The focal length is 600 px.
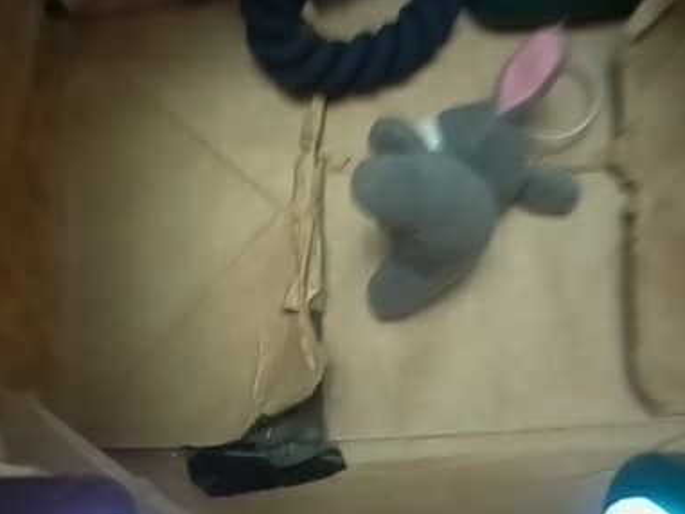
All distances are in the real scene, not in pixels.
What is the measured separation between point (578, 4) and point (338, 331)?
133mm

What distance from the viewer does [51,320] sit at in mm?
201

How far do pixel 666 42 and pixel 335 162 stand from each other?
11.6 cm

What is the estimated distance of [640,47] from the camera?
19.1 cm

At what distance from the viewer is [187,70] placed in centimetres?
21.2

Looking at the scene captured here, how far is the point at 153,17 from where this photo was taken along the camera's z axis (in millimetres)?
215

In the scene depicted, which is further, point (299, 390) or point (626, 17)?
point (626, 17)

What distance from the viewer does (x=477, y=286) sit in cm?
19.7

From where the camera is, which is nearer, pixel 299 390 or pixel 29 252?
pixel 299 390

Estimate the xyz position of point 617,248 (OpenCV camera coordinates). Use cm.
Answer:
(9.2, -0.3, 19.6)

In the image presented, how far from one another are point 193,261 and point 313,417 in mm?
67

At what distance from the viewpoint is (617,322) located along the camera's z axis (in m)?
0.192

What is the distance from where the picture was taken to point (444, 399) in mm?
192

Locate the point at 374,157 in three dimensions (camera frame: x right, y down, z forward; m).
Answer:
(0.008, -0.026, 0.155)

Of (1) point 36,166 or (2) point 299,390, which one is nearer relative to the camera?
(2) point 299,390

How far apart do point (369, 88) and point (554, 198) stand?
0.073m

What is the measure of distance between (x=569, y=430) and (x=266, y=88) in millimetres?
153

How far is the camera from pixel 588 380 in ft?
0.623

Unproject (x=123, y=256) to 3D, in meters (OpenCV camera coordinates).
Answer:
(-0.076, -0.001, 0.205)

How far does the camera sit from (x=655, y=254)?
191 mm
